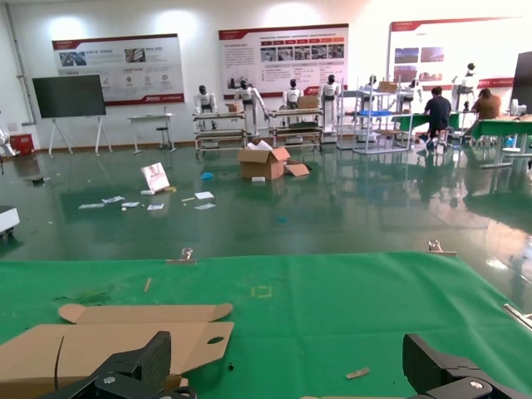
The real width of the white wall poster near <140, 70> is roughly 129.3 cm.
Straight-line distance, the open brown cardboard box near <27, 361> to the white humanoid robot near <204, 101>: 711.8 cm.
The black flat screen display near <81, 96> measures 78.5 cm across.
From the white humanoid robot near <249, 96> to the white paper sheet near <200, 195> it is 360.5 cm.
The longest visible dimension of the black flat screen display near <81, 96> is 125.3 cm.
